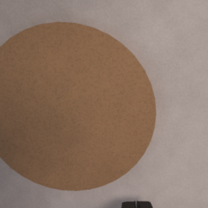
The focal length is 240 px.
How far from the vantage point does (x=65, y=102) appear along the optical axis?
4.90 inches

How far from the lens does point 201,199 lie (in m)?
0.14

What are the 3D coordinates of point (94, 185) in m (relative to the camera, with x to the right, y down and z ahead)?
(-0.006, 0.048, 0.137)

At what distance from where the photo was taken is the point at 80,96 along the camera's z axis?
12.3cm

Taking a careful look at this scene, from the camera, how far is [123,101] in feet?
0.40

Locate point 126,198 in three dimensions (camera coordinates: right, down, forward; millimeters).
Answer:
(14, 59, 144)

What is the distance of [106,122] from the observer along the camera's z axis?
0.13 meters

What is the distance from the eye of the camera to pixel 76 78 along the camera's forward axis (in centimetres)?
12.1

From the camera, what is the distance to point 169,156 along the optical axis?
134 mm

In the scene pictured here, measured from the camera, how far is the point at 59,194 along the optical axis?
0.477 ft

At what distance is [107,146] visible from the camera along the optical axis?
0.426ft

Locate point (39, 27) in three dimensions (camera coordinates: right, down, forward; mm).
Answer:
(-30, -36, 115)
